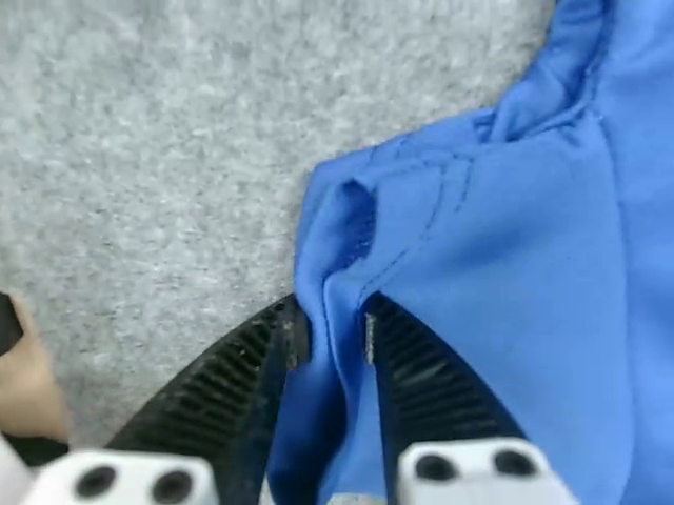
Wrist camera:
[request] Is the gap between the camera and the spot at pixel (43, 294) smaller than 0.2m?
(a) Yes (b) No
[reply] (a)
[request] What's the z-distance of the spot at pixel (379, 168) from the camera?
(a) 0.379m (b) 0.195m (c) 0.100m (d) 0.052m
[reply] (c)
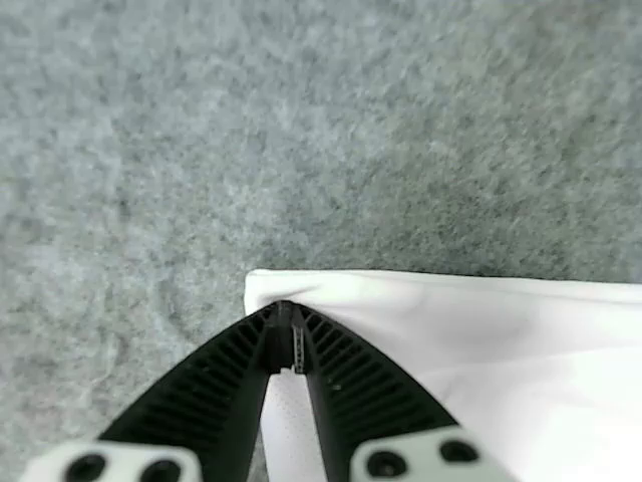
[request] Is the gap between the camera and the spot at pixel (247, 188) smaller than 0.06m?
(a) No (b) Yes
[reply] (a)
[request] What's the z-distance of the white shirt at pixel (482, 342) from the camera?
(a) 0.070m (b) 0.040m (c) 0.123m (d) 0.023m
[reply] (c)
